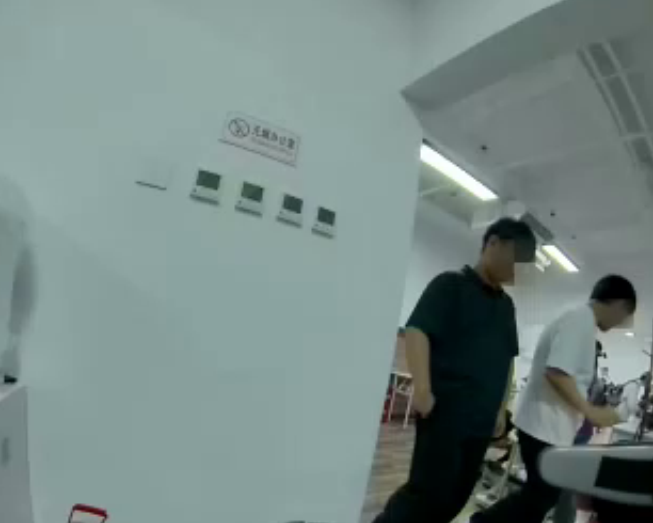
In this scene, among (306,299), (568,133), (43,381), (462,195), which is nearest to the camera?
(43,381)

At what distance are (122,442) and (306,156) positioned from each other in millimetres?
1120

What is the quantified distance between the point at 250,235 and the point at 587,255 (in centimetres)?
769.8

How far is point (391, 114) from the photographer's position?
1469 millimetres

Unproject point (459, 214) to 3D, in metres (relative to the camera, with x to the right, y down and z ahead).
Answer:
(2.243, -0.865, 5.521)

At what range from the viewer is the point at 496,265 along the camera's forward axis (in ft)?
4.90

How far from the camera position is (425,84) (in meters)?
1.48

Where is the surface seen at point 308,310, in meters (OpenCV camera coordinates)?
(-0.062, 0.167, 1.110)

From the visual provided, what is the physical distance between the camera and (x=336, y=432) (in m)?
1.10

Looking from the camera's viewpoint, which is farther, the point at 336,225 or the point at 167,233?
the point at 336,225

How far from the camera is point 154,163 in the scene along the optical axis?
3.005 ft

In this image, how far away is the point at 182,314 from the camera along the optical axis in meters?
0.89

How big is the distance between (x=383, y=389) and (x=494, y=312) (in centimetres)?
66.4

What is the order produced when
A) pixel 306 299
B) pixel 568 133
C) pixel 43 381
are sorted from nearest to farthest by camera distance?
pixel 43 381 < pixel 306 299 < pixel 568 133

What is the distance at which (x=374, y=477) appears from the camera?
2.27 m

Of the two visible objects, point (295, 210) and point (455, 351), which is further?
point (455, 351)

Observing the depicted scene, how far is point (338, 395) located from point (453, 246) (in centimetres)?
502.5

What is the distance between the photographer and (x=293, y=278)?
1099mm

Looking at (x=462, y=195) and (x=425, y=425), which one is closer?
(x=425, y=425)

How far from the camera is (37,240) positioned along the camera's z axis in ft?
2.34

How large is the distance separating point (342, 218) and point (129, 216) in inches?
28.40

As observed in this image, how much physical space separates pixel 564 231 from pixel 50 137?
7.37m

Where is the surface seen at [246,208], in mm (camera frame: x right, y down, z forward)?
(-251, -176, 1047)
